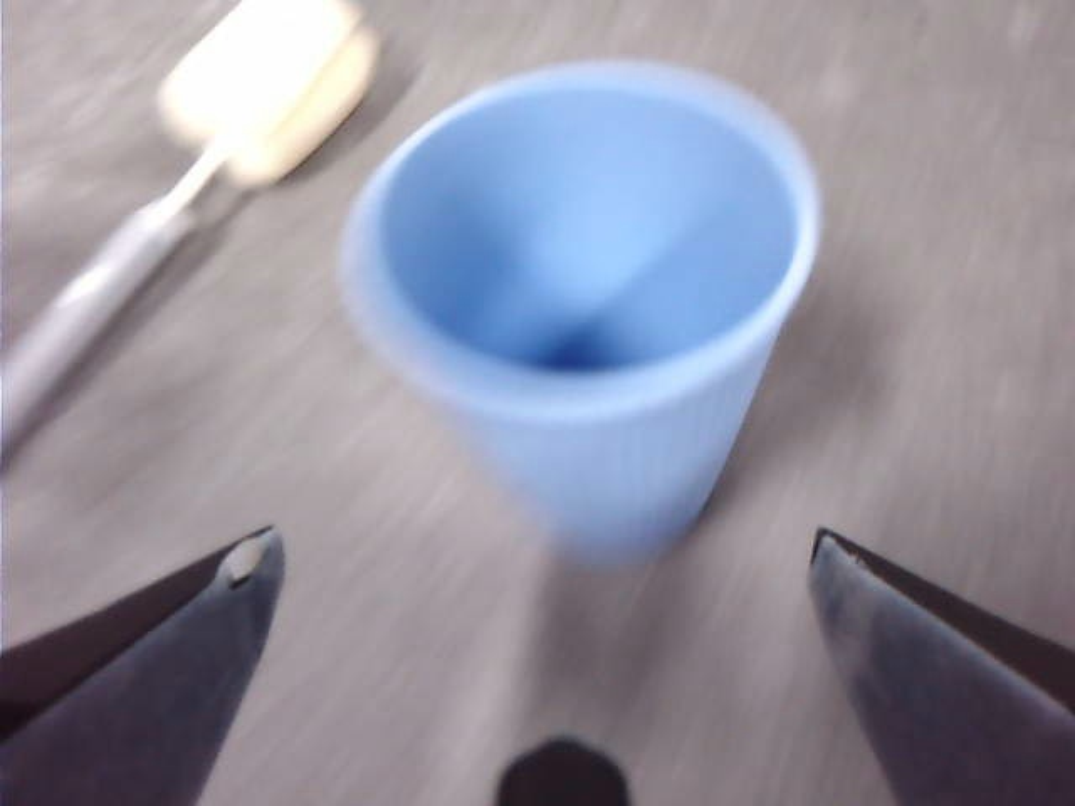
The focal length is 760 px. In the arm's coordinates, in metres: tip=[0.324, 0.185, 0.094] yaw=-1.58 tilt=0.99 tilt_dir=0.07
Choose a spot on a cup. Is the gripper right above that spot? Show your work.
Cup: at (580, 252)
Spot straight below the gripper: (581, 671)
Error right in the image ≈ 0.006 m
Error up in the image ≈ 0.078 m
Image right, in the arm's axes = (cos(yaw), sin(yaw)) = (cos(-1.58), sin(-1.58)) = (-0.009, -1.000)
Image up, in the arm's axes = (-sin(yaw), cos(yaw)) = (1.000, -0.009)
Move = error right · image right + error up · image up = 0.006 · (-0.009, -1.000) + 0.078 · (1.000, -0.009) = (0.078, -0.007) m
Target = tip + move = (0.324, 0.185) + (0.078, -0.007) = (0.402, 0.178) m
Distance to move = √(0.078² + (-0.007)²) = 0.078 m
Lined up (within 0.02 m)? 0.078 ≥ 0.02, so no
